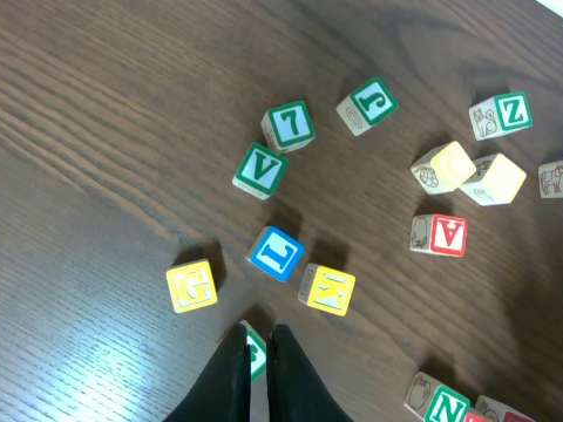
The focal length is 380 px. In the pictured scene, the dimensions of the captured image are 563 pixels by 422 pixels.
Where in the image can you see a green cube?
(255, 353)

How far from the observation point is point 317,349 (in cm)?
30.4

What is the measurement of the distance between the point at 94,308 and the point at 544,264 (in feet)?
1.245

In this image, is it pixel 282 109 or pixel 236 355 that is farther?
pixel 282 109

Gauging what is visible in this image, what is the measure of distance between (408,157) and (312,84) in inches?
4.02

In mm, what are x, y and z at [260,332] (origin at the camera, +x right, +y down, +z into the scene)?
(-17, 94, 296)

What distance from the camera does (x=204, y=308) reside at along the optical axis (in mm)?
288

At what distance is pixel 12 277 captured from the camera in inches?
10.30

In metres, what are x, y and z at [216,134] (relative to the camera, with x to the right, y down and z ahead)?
(-0.052, -0.061, 0.299)

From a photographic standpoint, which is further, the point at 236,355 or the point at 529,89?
the point at 529,89

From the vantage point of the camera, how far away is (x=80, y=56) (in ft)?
0.925

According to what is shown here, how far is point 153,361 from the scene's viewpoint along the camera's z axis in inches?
10.94

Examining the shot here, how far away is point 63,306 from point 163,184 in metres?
0.115

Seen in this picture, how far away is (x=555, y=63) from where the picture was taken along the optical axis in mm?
367

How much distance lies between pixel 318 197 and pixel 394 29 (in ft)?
0.537

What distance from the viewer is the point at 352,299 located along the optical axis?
1.025 ft

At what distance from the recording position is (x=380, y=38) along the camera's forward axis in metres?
0.334
